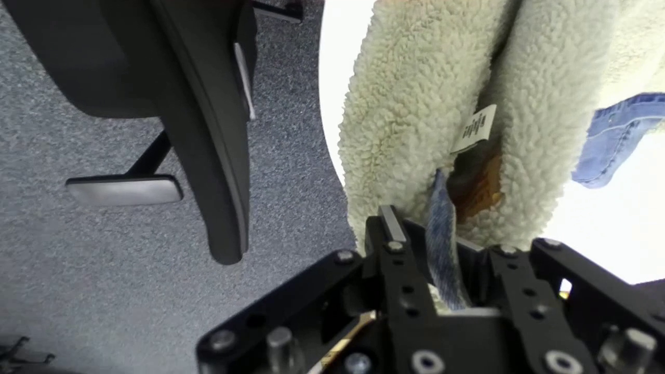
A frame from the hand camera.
- How far is pixel <237, 40> from me, looking through this camera?
(A) 91 centimetres
(B) 53 centimetres
- B
- How far is pixel <162, 261> from me, looking through this camera?
(A) 347 centimetres
(B) 215 centimetres
(C) 82 centimetres
(D) 133 centimetres
- B
- How far is pixel <223, 294> from me, looking through this camera?
(A) 1103 centimetres
(B) 514 centimetres
(C) 240 centimetres
- C
- How far is pixel <261, 253> from me, looking through this camera?
(A) 208 centimetres
(B) 1029 centimetres
(C) 604 centimetres
(D) 354 centimetres
- A
- How far is pixel <58, 209> from me, looking through this camera?
(A) 331 centimetres
(B) 185 centimetres
- B
- How far is pixel <50, 185> from me, looking through this camera?
(A) 1172 centimetres
(B) 328 centimetres
(C) 620 centimetres
(D) 173 centimetres
- D
- I need the actual distance from pixel <276, 29> to pixel <162, 261>, not the on-screen one.
(A) 75 centimetres
(B) 159 centimetres
(C) 337 centimetres
(D) 716 centimetres
- B
- Estimate the camera's range to pixel <276, 29>.
(A) 71 centimetres
(B) 122 centimetres
- B
